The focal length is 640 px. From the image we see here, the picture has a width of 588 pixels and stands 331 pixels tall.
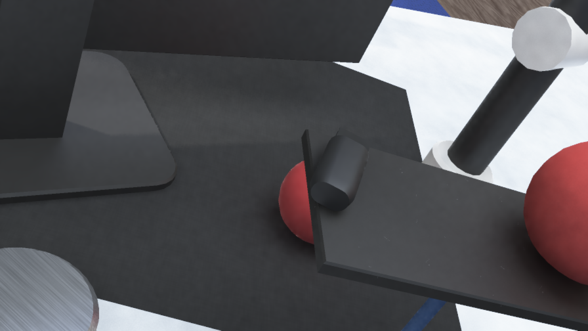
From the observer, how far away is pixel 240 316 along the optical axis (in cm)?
43.7

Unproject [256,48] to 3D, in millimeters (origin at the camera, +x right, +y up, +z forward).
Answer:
(-32, 100, 549)

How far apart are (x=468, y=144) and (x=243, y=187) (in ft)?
0.749

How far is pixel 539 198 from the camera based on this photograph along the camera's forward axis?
0.313 metres

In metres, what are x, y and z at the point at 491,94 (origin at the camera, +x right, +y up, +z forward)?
(0.184, 0.066, 0.596)

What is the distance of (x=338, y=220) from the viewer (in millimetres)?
291

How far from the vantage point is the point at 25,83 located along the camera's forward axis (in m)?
0.433

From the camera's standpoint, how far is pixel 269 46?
55.5 centimetres

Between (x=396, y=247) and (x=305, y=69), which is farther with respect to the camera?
(x=305, y=69)

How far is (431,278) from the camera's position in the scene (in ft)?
0.943

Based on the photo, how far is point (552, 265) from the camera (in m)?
0.319

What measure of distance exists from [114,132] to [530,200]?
0.325 metres

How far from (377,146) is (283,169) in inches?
5.34

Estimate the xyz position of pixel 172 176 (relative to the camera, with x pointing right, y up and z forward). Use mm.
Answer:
(-94, -8, 500)

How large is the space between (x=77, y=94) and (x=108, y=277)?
0.179m

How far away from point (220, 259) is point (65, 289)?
0.132 metres

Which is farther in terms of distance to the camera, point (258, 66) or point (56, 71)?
point (258, 66)

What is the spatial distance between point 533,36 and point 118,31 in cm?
34.1

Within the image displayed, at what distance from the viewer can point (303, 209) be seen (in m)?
0.481

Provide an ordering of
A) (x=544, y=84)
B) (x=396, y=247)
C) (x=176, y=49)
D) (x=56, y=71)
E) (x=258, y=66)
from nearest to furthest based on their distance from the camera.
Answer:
(x=396, y=247) < (x=56, y=71) < (x=176, y=49) < (x=544, y=84) < (x=258, y=66)

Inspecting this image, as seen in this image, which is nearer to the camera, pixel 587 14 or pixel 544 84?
pixel 587 14

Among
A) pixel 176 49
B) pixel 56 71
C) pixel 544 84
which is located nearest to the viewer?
pixel 56 71

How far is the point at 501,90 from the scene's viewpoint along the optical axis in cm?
58.5
